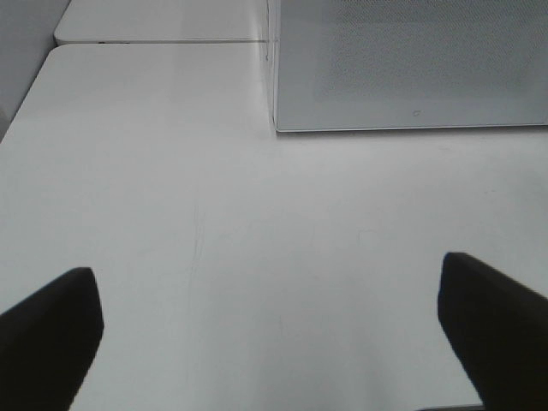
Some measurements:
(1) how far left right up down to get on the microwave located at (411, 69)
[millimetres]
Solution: right by 163, up by 26
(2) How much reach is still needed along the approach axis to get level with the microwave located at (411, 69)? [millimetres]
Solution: 393
